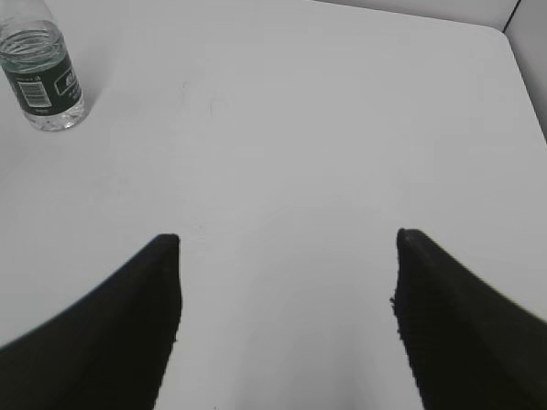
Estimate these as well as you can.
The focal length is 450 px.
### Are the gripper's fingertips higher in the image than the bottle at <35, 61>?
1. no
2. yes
1. no

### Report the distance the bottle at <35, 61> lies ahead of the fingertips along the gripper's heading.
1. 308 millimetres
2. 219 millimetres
1. 308 millimetres

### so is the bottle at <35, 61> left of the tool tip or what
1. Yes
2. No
1. Yes

